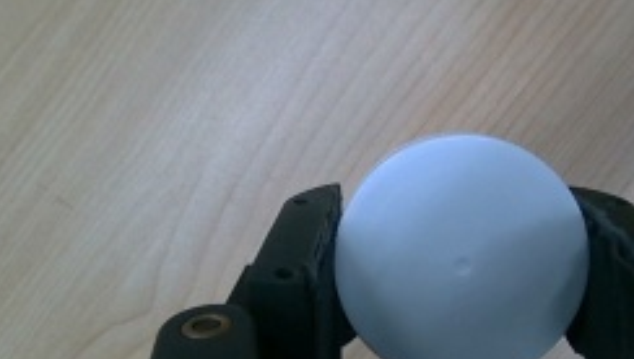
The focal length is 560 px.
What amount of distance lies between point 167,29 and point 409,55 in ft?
0.29

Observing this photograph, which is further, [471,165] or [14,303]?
[14,303]

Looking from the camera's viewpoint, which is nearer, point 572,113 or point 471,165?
point 471,165

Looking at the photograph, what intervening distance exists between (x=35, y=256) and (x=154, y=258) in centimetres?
4.8

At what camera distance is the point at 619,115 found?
0.622 ft

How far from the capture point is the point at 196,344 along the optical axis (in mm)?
69

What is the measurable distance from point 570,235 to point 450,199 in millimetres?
21

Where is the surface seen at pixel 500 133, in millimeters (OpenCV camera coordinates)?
(66, -17, 198)

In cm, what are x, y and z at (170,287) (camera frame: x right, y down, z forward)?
(-5.6, 4.2, 22.6)

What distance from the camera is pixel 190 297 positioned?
0.23 metres

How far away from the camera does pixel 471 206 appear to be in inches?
3.45

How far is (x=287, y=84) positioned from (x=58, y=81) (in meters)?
0.09

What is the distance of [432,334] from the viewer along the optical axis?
0.09 m

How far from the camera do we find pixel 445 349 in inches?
3.50

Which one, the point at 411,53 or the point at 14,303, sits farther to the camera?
the point at 14,303

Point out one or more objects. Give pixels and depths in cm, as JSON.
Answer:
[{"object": "small pale blue round ball", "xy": [463, 258], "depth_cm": 8.8}]

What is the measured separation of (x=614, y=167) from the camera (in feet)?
0.63

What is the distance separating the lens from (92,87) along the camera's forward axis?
22.4cm
